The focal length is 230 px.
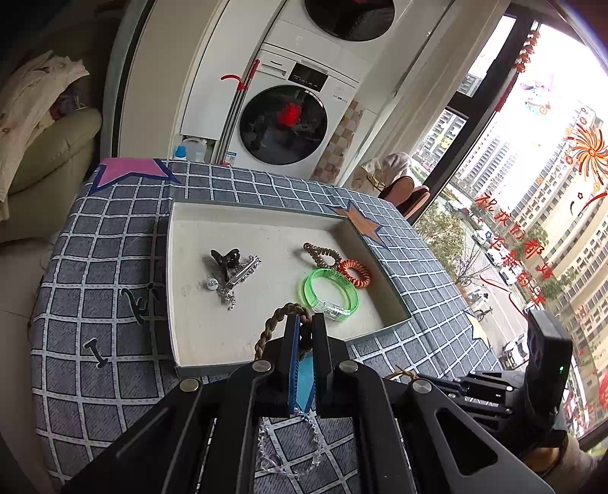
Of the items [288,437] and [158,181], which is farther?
[158,181]

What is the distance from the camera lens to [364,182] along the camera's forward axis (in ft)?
3.898

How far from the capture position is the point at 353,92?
1.100 metres

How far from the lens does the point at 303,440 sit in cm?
17.0

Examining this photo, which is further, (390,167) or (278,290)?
(390,167)

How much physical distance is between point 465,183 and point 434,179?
0.625ft

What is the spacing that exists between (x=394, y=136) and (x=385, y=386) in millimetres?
1449

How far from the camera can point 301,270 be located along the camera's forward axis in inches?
12.67

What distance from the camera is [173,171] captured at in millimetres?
353

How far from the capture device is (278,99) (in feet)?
3.375

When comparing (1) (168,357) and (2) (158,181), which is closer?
(1) (168,357)

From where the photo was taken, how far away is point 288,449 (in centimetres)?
15.9

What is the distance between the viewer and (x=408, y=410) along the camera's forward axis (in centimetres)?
6.1

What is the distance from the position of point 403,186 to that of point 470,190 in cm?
45.0

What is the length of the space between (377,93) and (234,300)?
166.6 cm

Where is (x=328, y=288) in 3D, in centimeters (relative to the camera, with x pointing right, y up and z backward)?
(2.9, -3.9, -32.0)

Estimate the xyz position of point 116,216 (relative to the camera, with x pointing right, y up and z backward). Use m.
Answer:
(-0.263, 0.060, -0.242)
